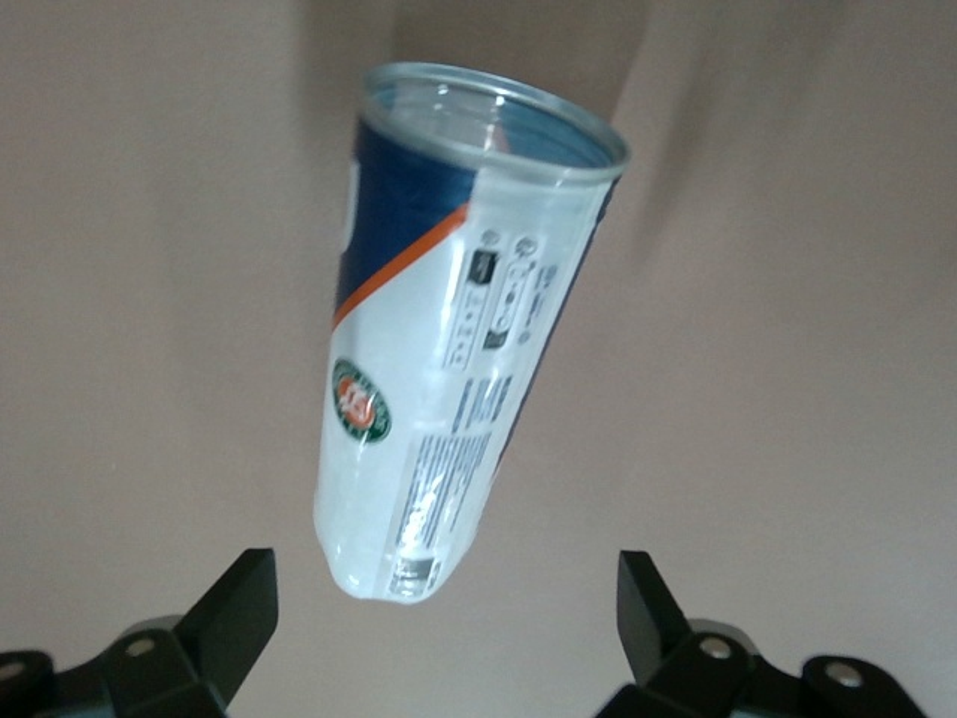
by how far is the can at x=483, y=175 above or below the gripper axis in the wrist cam image
Report lengths in mm. Use a full sentence. For the arm to point straight at the can, its up/down shift in the gripper's own frame is 107 mm up.
